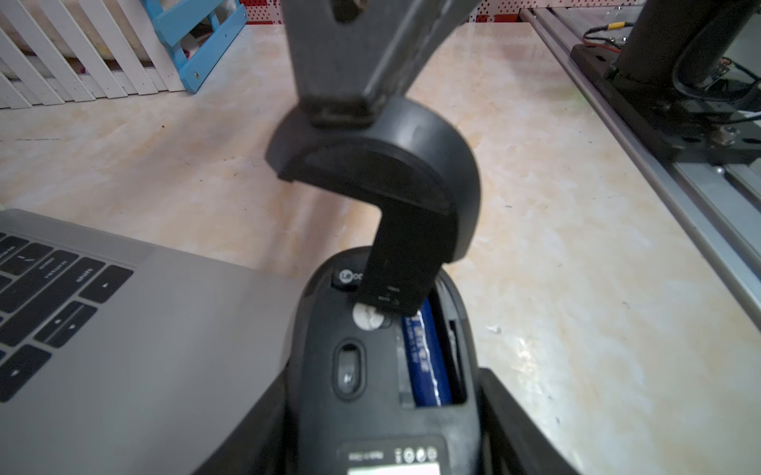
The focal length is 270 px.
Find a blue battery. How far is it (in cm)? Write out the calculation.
Location: (429, 380)
Edges: (406, 357), (441, 351)
Apparent size = √((441 - 406)² + (357 - 351)²) = 36 px
Real size ≈ 1.1 cm
Depth = focal length × real size / apparent size = 270 × 1.1 / 36 = 8.2 cm
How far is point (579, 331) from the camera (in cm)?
11.1
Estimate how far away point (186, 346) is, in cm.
10.5
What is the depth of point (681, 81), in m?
0.197
